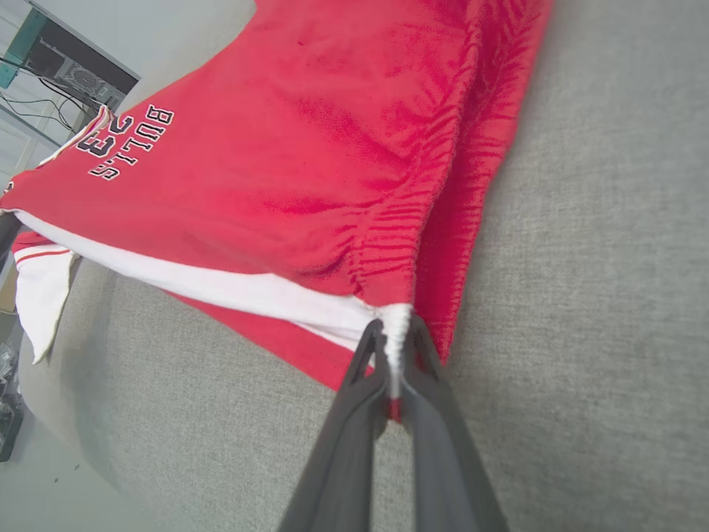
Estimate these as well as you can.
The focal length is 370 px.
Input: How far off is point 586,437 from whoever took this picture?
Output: ~0.083 metres.
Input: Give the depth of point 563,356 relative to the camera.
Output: ~0.091 metres.
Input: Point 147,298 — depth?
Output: ~0.241 metres.
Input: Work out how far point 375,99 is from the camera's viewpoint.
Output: ~0.143 metres.
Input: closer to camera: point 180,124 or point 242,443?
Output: Point 242,443.
